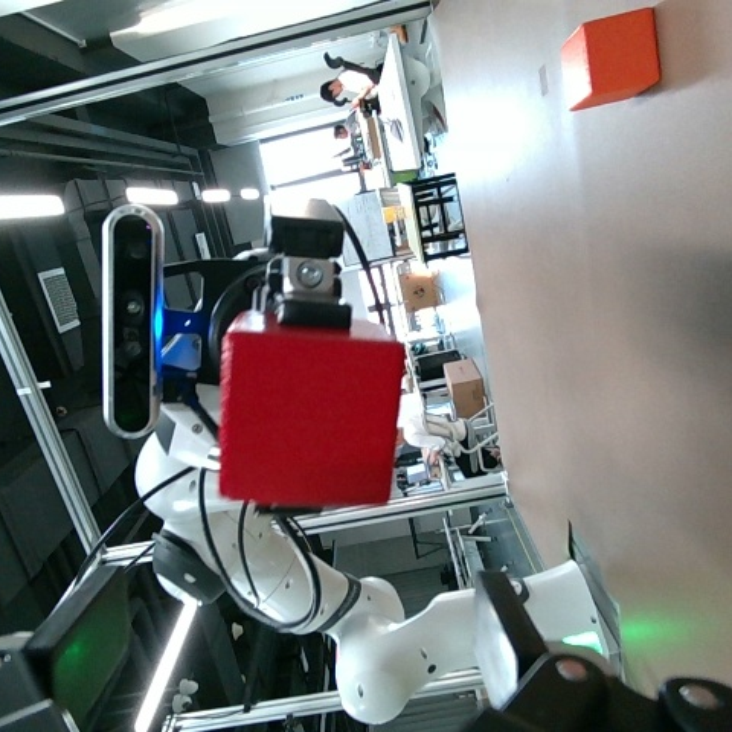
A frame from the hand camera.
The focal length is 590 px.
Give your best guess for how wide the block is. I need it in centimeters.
5.8 centimetres.
